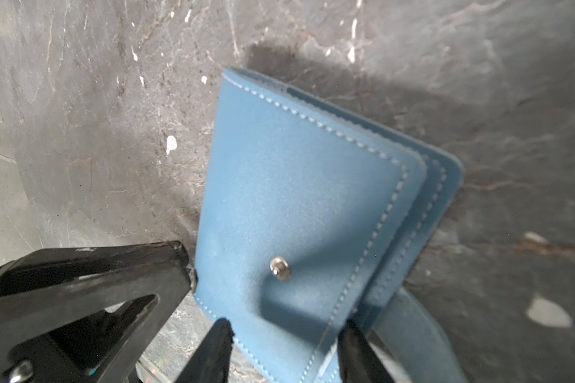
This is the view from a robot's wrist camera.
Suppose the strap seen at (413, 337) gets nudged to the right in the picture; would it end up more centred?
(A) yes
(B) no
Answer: B
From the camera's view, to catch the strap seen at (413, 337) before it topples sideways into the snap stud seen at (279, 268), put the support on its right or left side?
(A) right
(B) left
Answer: B
